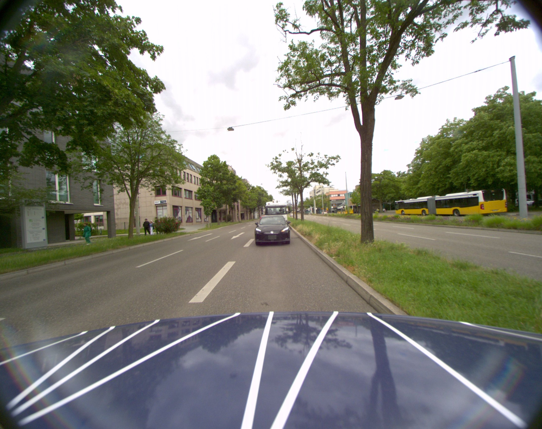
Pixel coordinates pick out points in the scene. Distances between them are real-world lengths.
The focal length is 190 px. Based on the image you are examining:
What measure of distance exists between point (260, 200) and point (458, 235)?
193 feet

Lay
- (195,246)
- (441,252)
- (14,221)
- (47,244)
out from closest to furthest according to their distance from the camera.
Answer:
(441,252) → (195,246) → (47,244) → (14,221)

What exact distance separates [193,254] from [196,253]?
0.21 m

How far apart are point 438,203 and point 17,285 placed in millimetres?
39019

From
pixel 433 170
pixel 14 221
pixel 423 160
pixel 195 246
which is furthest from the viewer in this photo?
pixel 423 160

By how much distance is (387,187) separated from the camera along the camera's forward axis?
5826 cm

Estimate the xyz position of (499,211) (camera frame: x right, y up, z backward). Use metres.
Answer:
(25.69, 0.55, -21.51)

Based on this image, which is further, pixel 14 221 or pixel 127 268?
pixel 14 221

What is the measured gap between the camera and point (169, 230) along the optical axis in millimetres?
16410

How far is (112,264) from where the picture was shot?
7.28 meters

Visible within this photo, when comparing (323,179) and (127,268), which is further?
(323,179)

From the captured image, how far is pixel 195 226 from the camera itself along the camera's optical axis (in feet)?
108

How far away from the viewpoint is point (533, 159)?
19.7 m

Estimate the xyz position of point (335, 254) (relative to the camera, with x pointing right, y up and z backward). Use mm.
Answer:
(2137, -1263, -6379)

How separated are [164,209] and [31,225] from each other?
66.9 ft

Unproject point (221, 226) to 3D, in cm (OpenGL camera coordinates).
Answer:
(-735, -145, -2790)

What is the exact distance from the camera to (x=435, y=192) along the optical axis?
3310cm

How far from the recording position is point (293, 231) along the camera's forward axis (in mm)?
17287

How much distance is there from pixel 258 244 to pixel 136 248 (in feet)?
21.9

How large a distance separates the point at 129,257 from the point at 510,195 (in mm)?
39335

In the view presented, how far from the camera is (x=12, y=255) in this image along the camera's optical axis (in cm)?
1020

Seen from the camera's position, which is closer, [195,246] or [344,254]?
[344,254]

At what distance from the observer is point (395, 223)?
23430mm
